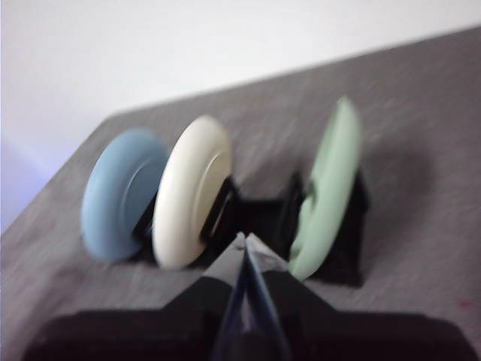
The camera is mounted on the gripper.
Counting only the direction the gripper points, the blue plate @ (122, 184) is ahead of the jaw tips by 11 inches.
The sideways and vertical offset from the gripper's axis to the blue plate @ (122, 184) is 6 inches to the left and 4 inches down.
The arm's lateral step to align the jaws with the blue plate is 6 inches to the left.
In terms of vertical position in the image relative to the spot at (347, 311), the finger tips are further up.
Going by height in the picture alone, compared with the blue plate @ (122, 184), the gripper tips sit lower.
